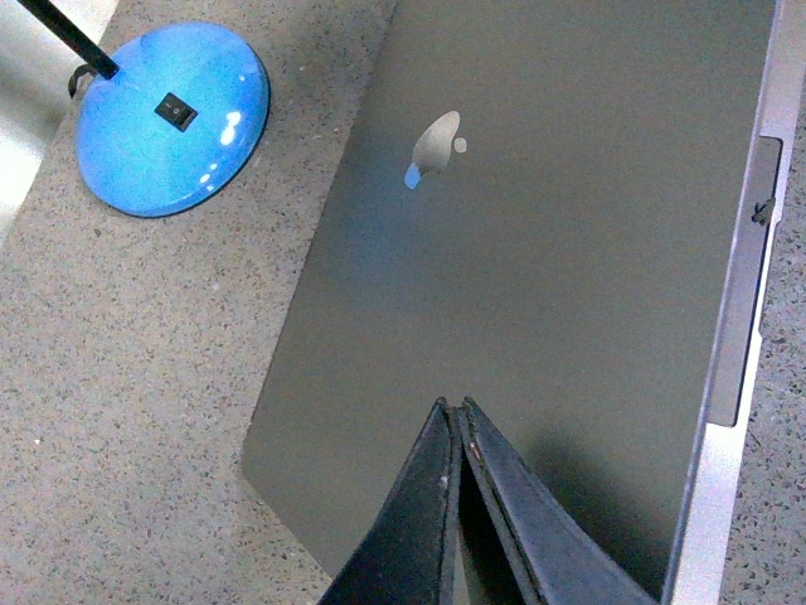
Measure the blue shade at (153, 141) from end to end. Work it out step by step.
Real size ≈ 13.6 cm
Edge pixels: (106, 202), (236, 35)
Size in pixels = sqrt((236 - 106)^2 + (202 - 35)^2) = 212 px
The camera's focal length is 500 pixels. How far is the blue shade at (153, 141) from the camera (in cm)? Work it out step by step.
Distance = focal length * real size / size in pixels = 500 * 13.6 / 212 = 32.1 cm
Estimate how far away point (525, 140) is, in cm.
15.5
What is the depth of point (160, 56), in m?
0.315
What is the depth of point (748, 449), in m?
0.207
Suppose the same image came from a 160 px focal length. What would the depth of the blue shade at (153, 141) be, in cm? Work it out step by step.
Distance = focal length * real size / size in pixels = 160 * 13.6 / 212 = 10.3 cm
